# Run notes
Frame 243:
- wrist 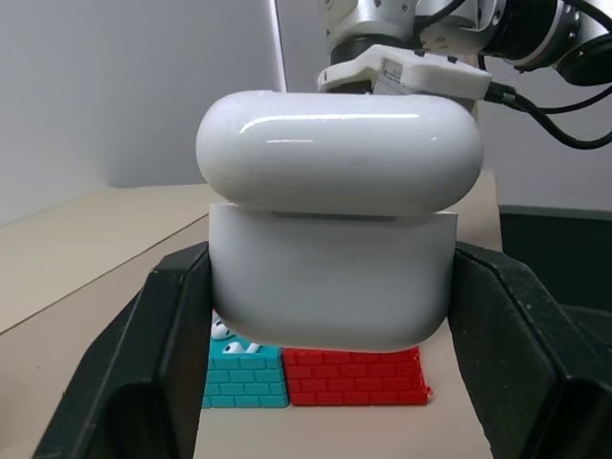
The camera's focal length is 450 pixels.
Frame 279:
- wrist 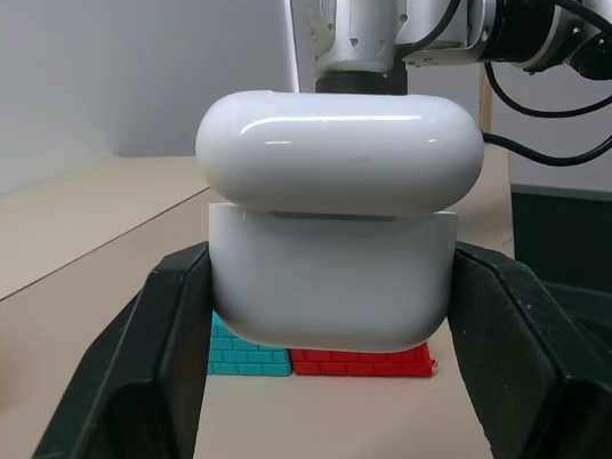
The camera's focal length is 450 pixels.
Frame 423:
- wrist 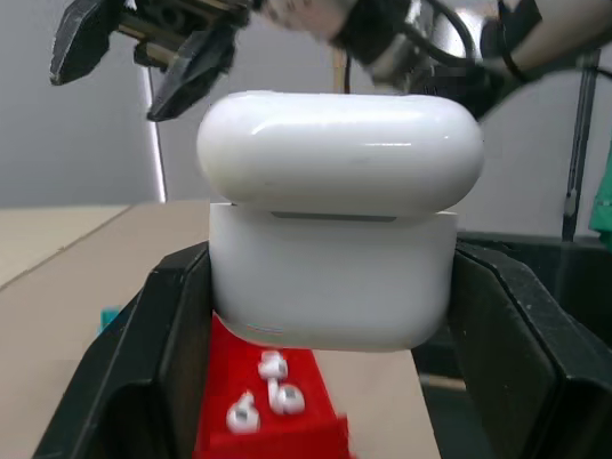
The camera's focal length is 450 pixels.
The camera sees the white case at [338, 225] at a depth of 8.7 centimeters.
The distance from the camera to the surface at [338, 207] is 8.0 centimeters.
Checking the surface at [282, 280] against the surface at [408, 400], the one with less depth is the surface at [282, 280].
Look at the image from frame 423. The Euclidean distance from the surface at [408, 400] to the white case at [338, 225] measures 20.3 centimeters.
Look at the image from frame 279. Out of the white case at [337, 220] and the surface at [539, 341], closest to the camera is the surface at [539, 341].
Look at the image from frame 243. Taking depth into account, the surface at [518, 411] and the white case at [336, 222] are 4.3 centimeters apart.
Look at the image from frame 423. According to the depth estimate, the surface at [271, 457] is 19.6 centimeters from the camera.
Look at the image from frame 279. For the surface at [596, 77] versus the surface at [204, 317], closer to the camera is the surface at [204, 317].
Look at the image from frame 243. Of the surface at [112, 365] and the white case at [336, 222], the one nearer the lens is the surface at [112, 365].
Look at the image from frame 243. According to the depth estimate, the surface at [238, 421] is 23.0 centimeters from the camera.
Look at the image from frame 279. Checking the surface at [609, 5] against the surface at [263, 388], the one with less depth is the surface at [263, 388].
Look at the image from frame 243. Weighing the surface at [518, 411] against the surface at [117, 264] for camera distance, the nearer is the surface at [518, 411].
